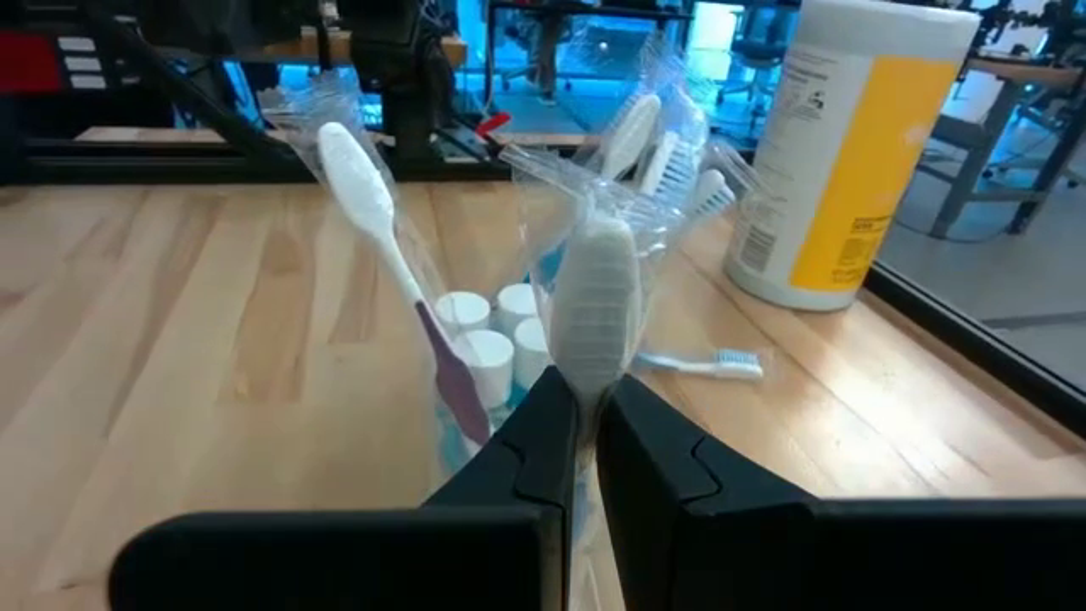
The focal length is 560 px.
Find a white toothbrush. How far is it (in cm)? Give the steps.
Location: (598, 287)
Edge pixels: (552, 325), (638, 334)
Size in the image = √((638 - 552)² + (334 - 325)²) = 86 px
Real size ≈ 1.4 cm
Depth = focal length × real size / size in the image = 560 × 1.4 / 86 = 9.1 cm
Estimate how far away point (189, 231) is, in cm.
45.1
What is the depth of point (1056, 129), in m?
2.962
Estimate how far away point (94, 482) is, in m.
0.245
